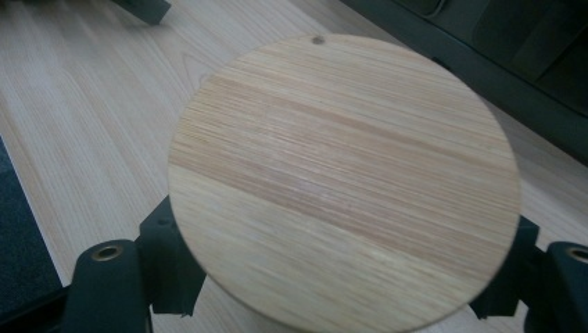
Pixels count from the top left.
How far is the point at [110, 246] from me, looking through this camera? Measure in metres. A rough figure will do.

I'd say 0.07 m.

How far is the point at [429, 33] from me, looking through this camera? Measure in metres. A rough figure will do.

I'd say 0.20 m.

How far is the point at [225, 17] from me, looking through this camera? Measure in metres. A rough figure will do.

I'd say 0.26 m.

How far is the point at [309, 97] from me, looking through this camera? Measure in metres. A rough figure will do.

I'd say 0.08 m.

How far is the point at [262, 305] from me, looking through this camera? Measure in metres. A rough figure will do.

I'd say 0.06 m.

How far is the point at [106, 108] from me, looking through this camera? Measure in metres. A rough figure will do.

I'd say 0.20 m.

